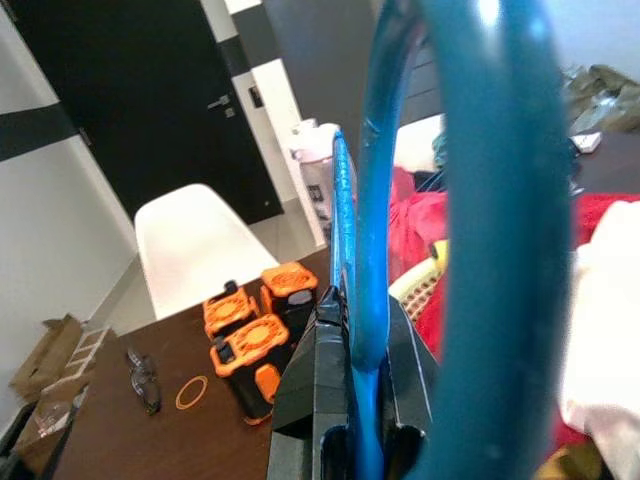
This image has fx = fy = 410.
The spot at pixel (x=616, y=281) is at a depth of 240 mm.
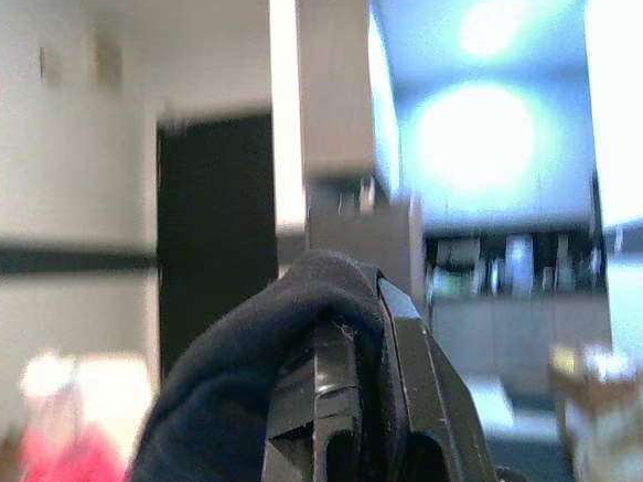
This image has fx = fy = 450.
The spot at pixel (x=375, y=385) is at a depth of 78 mm.
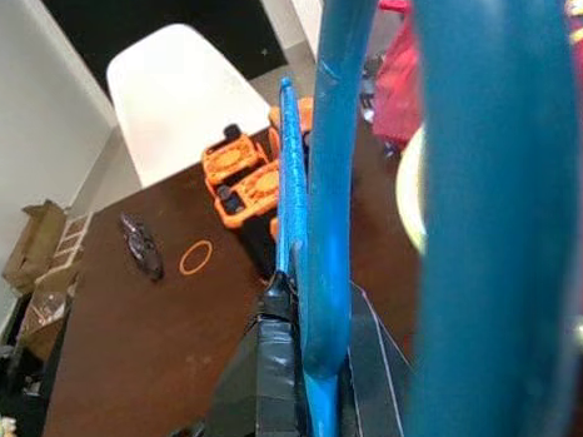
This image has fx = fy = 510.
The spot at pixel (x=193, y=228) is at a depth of 601 mm.
